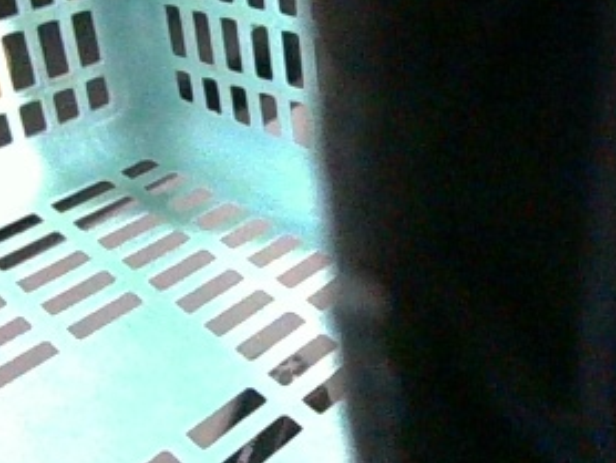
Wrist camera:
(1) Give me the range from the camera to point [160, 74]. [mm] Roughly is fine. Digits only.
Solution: 336
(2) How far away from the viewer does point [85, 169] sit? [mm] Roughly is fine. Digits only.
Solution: 353
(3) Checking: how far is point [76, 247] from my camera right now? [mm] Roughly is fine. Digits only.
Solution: 320
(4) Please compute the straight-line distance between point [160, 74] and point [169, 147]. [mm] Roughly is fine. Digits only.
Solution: 29
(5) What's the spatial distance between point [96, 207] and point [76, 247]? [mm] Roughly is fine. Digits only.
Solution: 23
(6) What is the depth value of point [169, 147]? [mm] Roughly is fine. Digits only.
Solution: 349
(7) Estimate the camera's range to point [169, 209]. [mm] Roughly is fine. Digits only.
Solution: 335
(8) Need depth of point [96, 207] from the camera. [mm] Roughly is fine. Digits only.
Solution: 339
